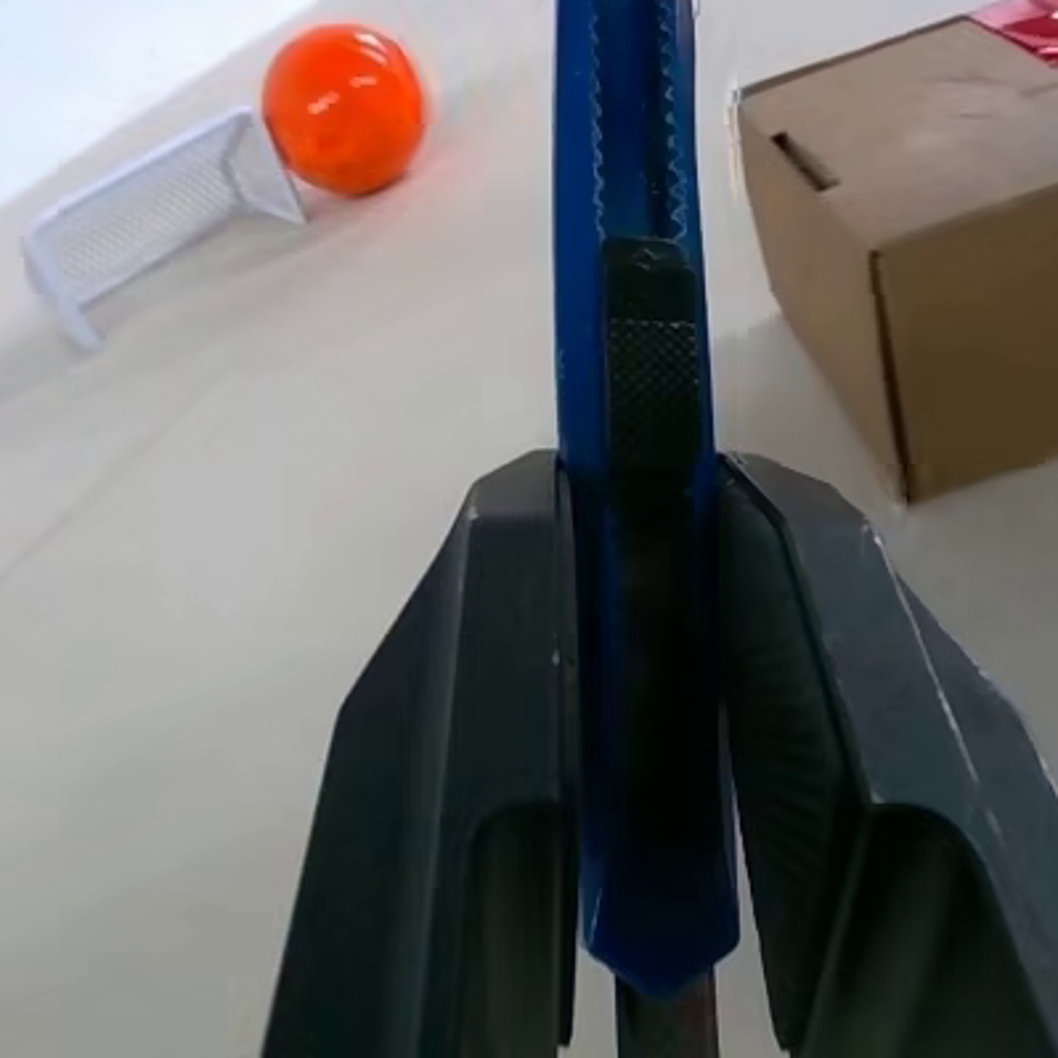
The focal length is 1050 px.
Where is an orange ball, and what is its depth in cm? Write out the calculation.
Location: (346, 107)
Opposite edges: (318, 25), (373, 191)
Span in the image = √((373 - 318)² + (191 - 25)²) = 175 px
Real span ≈ 7.1 cm
Distance from the camera = focal length · real span / span in the image = 1050 · 7.1 / 175 = 42.6 cm
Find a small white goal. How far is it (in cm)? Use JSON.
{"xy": [147, 224], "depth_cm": 42.9}
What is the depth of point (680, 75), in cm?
10.5
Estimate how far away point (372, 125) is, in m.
0.430
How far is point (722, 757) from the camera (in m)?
0.082
